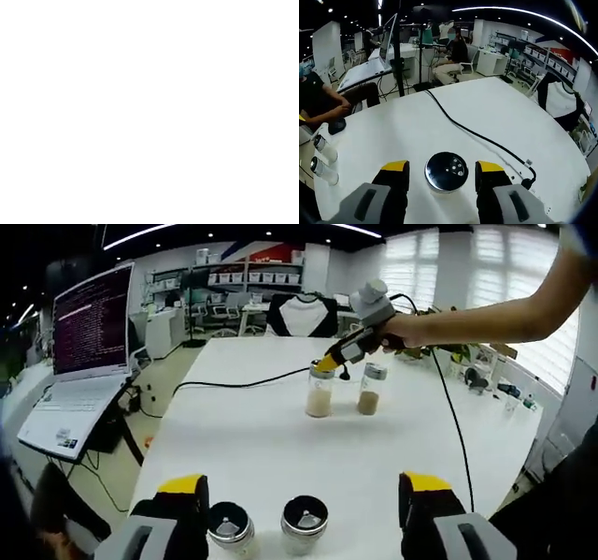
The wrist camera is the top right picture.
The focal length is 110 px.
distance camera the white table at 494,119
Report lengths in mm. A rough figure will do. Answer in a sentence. The camera's distance to the white table at 494,119 comes out to 388mm.
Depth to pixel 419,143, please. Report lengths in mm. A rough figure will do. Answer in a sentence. Pixel 419,143 has a depth from the camera of 277mm.
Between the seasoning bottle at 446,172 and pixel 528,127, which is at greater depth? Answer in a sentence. Ranking the seasoning bottle at 446,172 and pixel 528,127 by depth, the farther comes out as pixel 528,127.
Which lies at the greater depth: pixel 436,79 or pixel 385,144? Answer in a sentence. Measured from the camera, the farther of pixel 436,79 and pixel 385,144 is pixel 436,79.
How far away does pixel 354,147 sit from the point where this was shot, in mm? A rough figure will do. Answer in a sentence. The distance from the camera to pixel 354,147 is 218mm.
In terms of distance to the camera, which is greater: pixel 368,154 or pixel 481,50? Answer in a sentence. When pixel 368,154 and pixel 481,50 are compared by camera distance, the farther is pixel 481,50.
